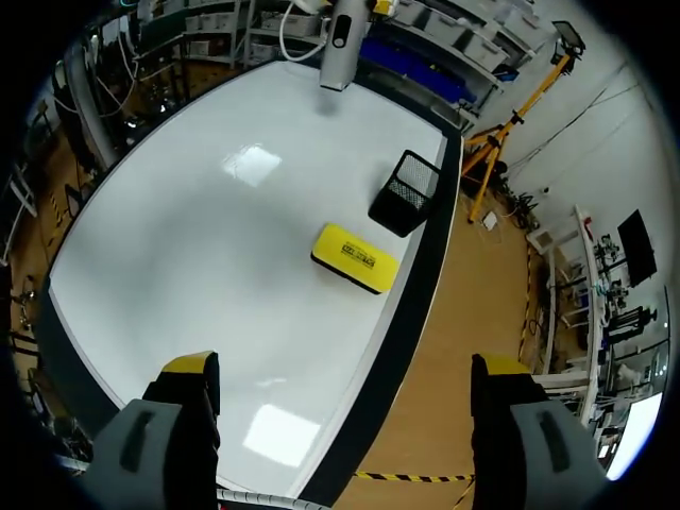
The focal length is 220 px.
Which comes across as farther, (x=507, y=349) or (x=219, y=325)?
(x=507, y=349)

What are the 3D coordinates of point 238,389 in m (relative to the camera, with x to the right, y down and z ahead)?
(-0.125, 0.151, 0.208)

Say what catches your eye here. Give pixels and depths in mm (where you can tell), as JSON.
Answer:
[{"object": "holder", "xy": [406, 191]}, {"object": "eraser", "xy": [356, 256], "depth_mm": 281}]

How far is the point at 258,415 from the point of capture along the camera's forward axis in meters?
0.203

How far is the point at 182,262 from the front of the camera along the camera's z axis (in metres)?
0.238

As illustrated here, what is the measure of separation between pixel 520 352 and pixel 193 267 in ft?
6.867

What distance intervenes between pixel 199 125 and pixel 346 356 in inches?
19.41

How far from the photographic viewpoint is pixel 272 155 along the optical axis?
335 mm

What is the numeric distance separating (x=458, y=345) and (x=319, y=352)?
1.273 metres

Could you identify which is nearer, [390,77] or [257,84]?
[257,84]

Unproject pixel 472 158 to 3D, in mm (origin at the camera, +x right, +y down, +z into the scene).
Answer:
(1009, -806, 1446)

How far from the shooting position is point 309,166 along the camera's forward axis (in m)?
0.346

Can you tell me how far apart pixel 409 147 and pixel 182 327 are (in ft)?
1.758

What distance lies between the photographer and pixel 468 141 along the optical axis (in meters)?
1.501

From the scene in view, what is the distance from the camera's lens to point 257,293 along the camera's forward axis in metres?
0.256

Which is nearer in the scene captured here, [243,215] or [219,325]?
[219,325]

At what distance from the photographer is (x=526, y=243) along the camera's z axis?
1800 millimetres

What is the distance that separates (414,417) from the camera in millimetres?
974
